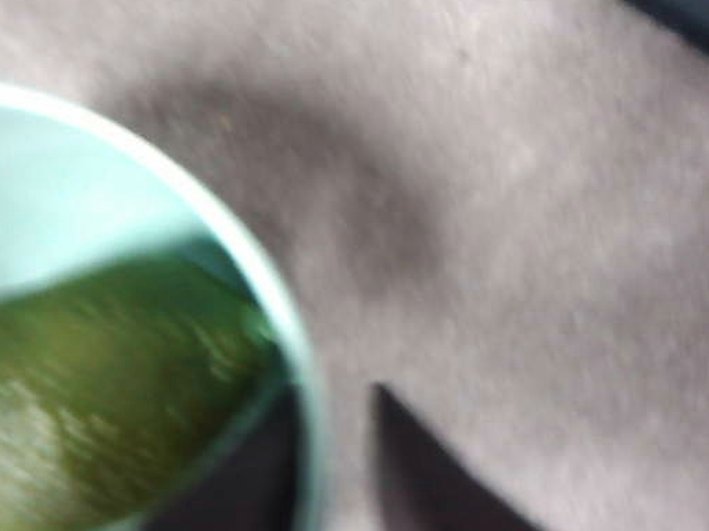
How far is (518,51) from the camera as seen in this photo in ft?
0.45

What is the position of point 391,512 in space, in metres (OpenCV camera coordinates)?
(0.006, 0.037, 0.096)

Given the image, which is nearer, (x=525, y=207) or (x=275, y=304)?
(x=275, y=304)

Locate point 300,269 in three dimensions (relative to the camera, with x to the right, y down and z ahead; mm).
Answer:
(-13, 1, 149)

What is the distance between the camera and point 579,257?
13.9cm

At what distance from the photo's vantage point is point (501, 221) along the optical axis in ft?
0.46

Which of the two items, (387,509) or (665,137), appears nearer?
(387,509)

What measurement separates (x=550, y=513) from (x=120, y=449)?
0.317 ft

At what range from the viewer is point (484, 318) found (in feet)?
0.47

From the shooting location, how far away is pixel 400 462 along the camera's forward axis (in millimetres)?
90

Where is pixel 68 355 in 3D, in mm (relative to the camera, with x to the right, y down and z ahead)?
(-49, 15, 106)

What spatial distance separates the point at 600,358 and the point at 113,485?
0.336 ft

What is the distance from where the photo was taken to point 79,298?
11.2 centimetres

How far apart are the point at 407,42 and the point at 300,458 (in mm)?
92

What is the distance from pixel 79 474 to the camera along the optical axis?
0.10 metres

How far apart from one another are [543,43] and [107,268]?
102mm

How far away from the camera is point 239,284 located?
0.13 meters

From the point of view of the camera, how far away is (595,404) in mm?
142

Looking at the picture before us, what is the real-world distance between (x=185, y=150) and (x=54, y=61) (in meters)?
0.04

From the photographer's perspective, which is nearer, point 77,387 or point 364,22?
point 77,387

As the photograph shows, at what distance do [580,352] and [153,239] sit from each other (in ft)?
0.32
